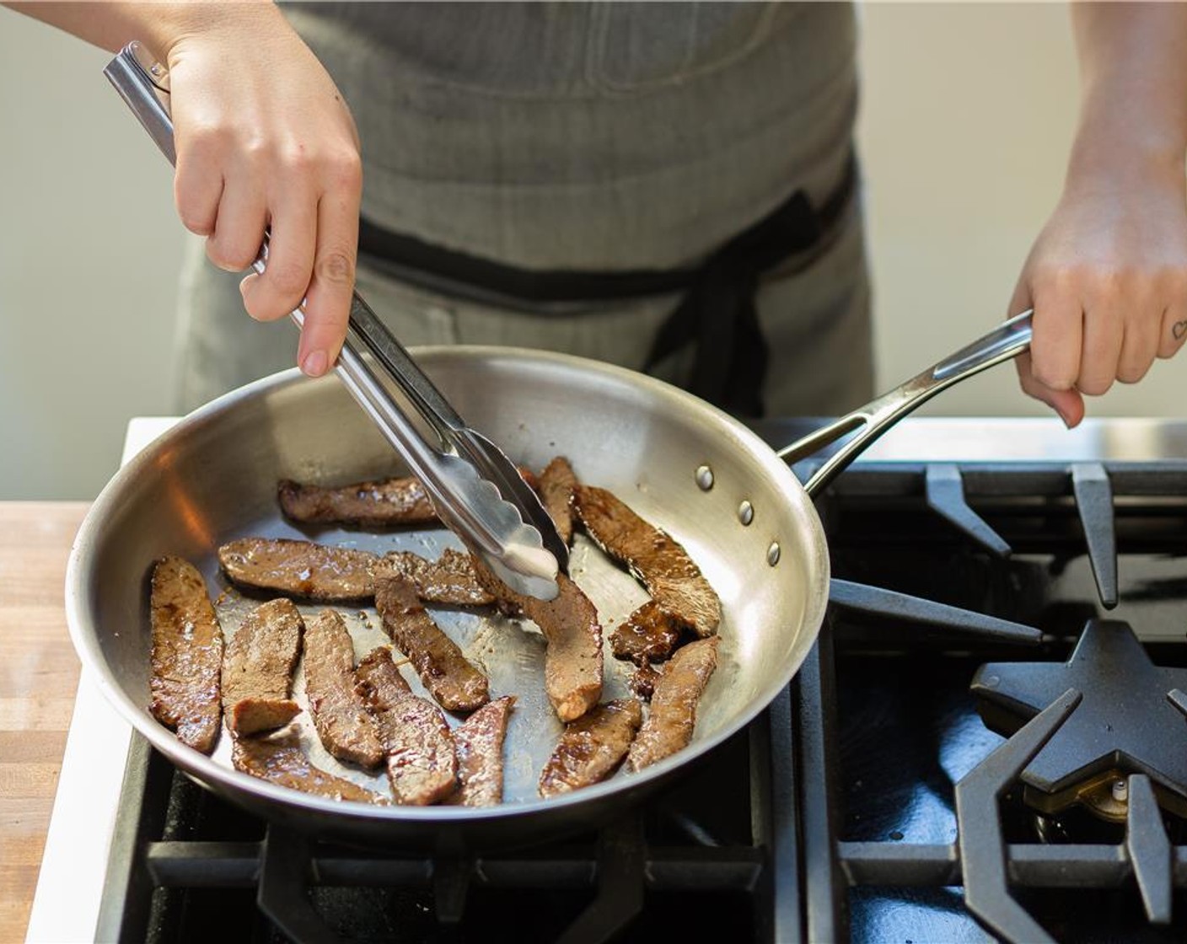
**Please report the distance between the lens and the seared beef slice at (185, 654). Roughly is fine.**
84 cm

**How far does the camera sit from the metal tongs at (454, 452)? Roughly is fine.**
87 cm

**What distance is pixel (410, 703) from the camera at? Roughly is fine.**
83 cm

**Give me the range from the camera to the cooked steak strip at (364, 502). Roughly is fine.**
92 cm

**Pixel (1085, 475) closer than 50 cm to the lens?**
No

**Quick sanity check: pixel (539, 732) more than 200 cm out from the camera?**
No

